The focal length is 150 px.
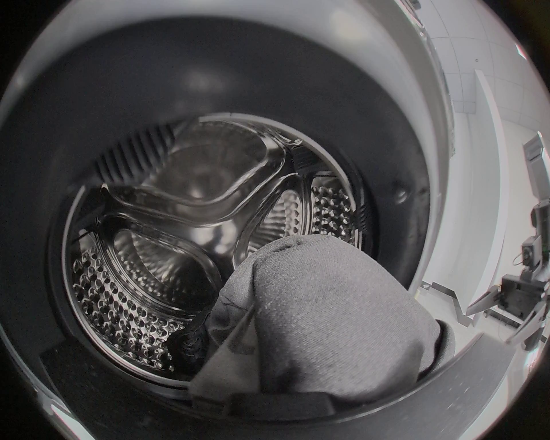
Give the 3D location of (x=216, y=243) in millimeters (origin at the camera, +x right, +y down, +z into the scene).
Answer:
(-125, 52, 302)

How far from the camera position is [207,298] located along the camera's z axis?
0.324 m

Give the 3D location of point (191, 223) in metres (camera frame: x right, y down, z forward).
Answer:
(-0.163, 0.007, 0.267)

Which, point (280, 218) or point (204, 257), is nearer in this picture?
point (204, 257)

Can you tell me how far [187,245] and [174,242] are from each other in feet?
0.087

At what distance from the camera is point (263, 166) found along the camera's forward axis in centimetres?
33.0

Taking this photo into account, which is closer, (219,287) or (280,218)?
(219,287)

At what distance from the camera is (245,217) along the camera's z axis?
31.8 centimetres

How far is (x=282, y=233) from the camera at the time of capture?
400 millimetres

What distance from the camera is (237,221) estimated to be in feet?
1.016

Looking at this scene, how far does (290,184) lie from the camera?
368 mm

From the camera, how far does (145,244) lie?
9.60 inches

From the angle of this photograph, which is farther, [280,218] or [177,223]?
[280,218]

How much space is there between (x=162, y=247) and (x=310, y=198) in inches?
14.32

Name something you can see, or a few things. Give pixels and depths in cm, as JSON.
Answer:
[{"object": "steel drum", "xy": [189, 189], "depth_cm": 26.1}]

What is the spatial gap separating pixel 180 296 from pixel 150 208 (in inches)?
8.55

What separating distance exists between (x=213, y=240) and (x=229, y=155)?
18.2cm

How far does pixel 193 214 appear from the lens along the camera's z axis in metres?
0.265
